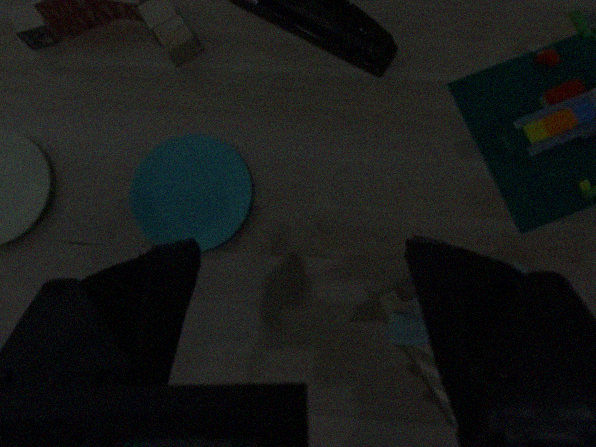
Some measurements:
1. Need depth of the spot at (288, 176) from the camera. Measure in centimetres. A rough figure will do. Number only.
43
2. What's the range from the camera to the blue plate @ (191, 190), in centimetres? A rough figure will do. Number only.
43
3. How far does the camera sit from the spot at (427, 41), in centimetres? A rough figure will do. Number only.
45
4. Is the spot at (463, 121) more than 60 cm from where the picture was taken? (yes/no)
No.
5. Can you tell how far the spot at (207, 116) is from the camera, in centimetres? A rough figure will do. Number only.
45
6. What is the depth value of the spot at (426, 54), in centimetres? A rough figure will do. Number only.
45
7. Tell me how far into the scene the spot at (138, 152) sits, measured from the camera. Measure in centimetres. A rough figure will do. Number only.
44
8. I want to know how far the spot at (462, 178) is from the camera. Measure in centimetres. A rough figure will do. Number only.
43
